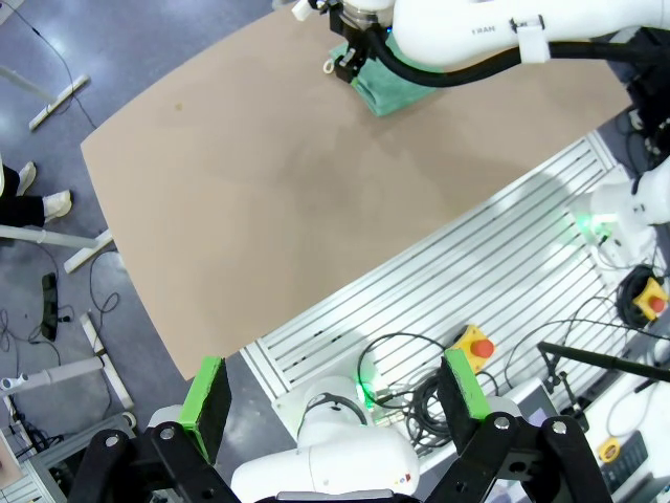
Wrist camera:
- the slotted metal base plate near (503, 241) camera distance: 79.9 cm
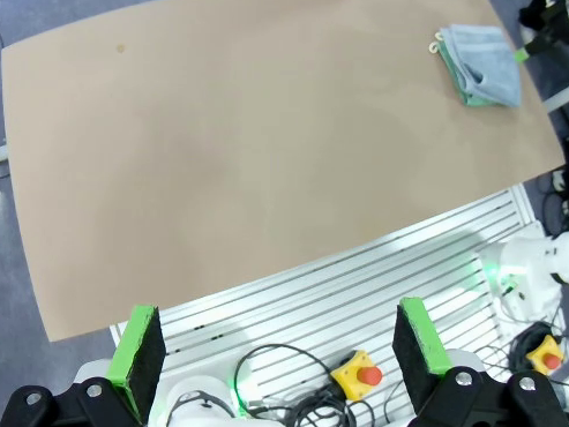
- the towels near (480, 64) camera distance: 84.7 cm
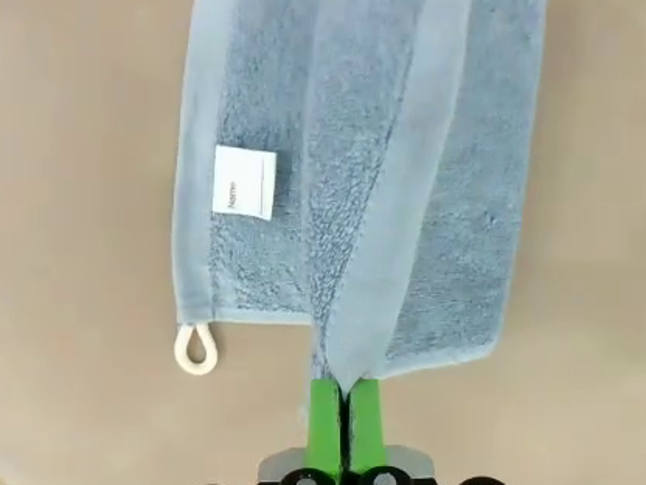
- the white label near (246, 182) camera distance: 26.0 cm
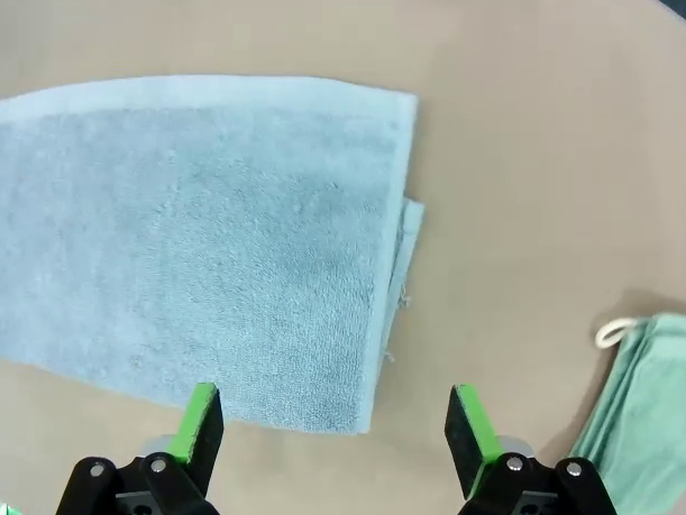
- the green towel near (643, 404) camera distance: 20.7 cm
